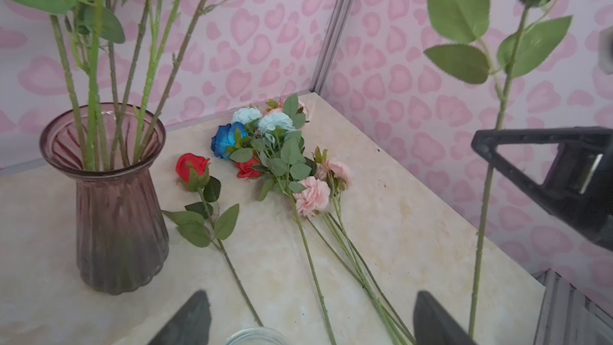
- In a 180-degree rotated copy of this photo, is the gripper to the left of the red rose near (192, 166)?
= yes
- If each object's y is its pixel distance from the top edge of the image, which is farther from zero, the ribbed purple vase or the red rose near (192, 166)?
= the ribbed purple vase
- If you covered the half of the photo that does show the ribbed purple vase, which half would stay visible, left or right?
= right
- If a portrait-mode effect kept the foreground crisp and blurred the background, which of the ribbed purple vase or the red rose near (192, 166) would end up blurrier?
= the red rose
